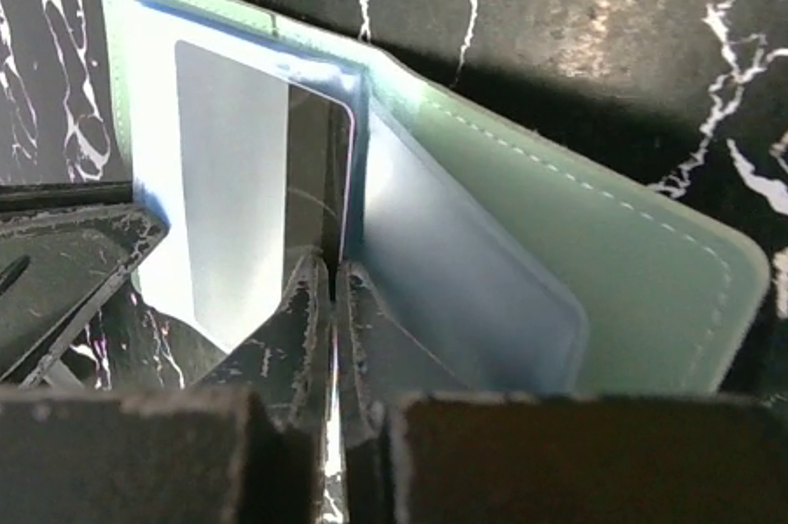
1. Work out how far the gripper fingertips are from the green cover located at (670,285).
6.8 cm
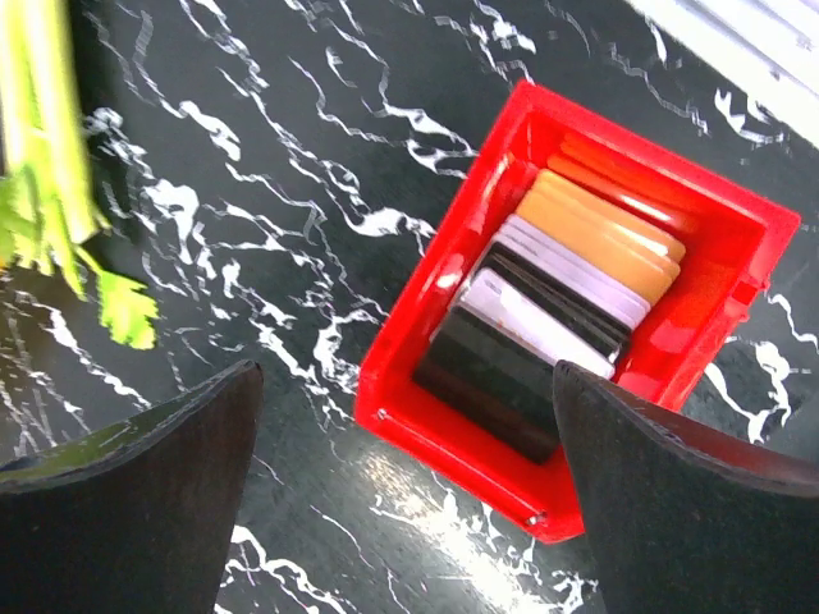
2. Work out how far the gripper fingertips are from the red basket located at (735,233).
15.3 cm
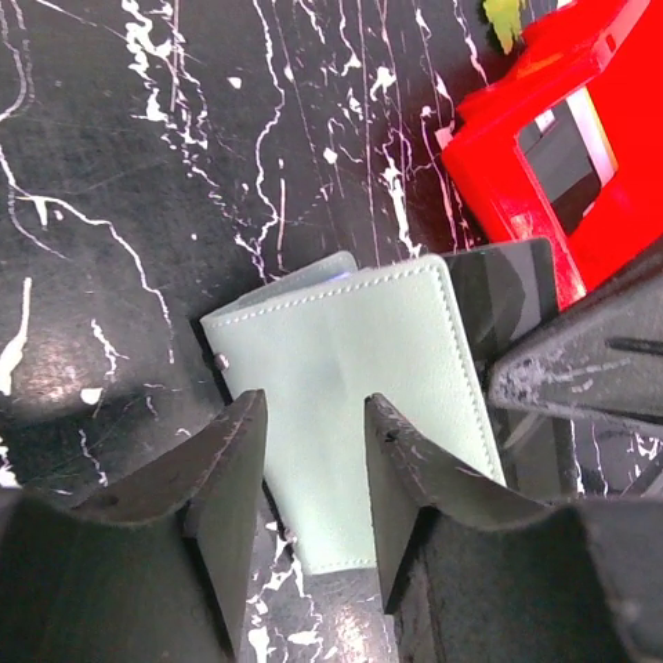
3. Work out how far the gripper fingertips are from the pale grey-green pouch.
2.5 cm
